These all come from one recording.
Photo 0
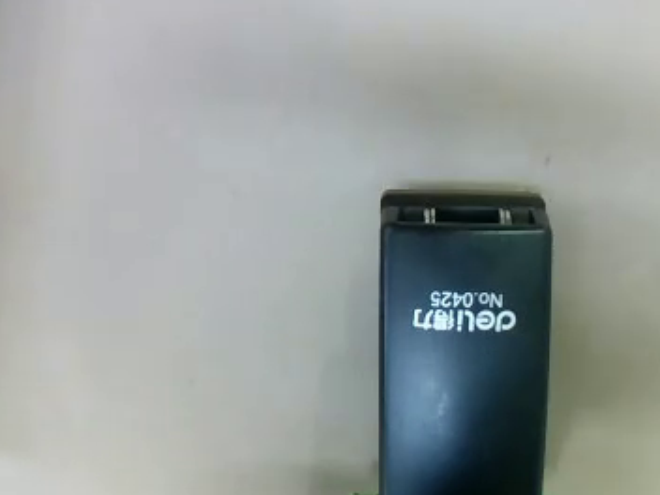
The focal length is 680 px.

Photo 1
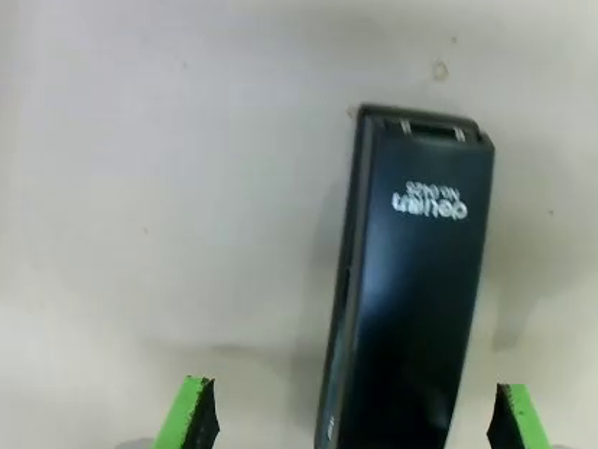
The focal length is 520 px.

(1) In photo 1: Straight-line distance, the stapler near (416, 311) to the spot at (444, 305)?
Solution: 0.6 cm.
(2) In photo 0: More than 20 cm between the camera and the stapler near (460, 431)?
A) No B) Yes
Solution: A) No
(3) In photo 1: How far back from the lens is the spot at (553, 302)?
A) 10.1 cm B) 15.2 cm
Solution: B) 15.2 cm
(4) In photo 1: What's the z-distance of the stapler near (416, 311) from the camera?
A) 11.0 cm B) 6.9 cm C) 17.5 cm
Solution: A) 11.0 cm
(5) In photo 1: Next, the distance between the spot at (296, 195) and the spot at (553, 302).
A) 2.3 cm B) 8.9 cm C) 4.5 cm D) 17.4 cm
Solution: B) 8.9 cm
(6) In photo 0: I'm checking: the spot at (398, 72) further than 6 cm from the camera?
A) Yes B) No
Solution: A) Yes
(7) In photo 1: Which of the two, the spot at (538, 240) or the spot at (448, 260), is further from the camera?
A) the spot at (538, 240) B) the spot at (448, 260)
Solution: A) the spot at (538, 240)
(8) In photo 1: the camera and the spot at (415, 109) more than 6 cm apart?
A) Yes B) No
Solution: A) Yes
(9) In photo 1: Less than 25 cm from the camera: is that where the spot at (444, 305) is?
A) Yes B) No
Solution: A) Yes
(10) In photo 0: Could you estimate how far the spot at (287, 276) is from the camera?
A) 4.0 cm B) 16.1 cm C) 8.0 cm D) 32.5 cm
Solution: B) 16.1 cm
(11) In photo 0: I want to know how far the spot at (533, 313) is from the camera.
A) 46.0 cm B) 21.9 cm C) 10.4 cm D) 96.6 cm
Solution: C) 10.4 cm
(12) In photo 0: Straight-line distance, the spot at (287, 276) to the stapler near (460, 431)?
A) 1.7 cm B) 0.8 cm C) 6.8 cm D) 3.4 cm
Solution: C) 6.8 cm
